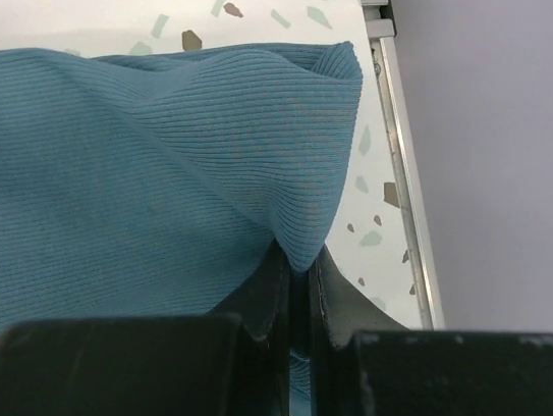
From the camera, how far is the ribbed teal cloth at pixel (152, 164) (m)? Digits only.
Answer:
0.137
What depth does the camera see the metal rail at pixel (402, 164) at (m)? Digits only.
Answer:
0.238
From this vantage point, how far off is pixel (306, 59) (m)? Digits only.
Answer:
0.136
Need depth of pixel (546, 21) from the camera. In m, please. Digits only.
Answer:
0.176
